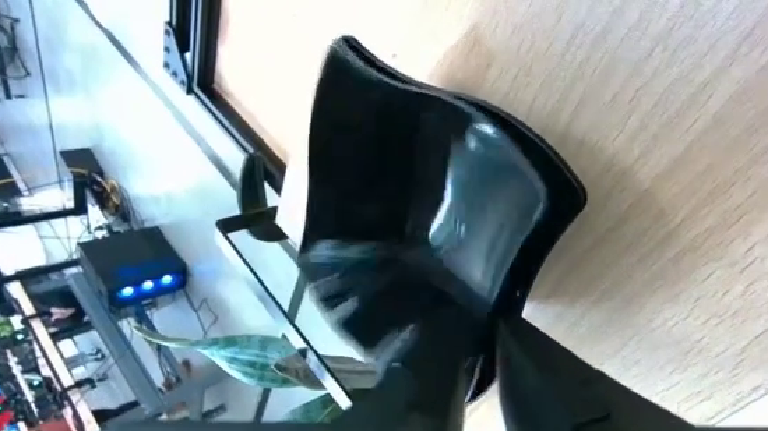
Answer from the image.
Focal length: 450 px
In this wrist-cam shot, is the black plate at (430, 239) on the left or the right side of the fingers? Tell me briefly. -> Left, as far as I can tell.
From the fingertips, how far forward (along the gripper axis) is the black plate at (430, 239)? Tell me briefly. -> 1.7 in ahead.
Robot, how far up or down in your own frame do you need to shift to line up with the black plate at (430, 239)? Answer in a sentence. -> That's 0.4 in up, gripper frame.
